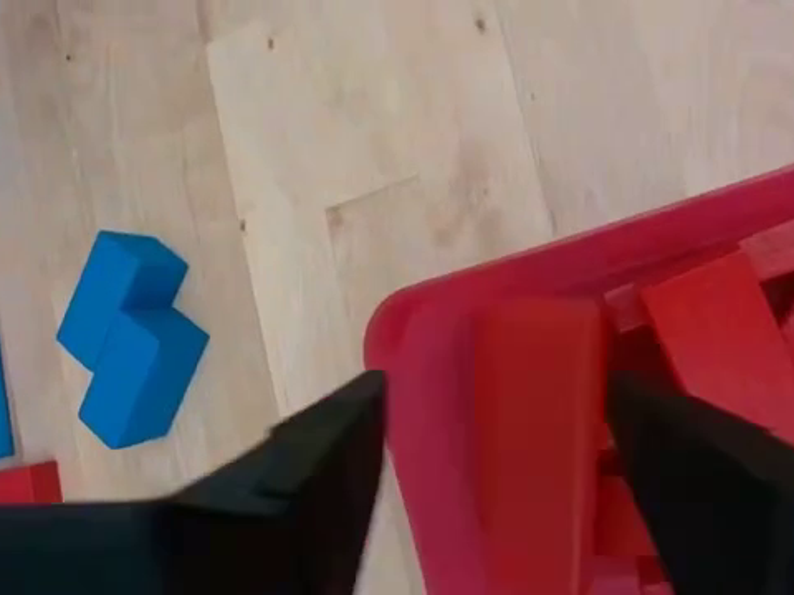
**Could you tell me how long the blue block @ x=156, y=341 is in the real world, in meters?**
0.068m

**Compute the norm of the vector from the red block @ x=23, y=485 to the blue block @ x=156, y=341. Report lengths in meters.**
0.143m

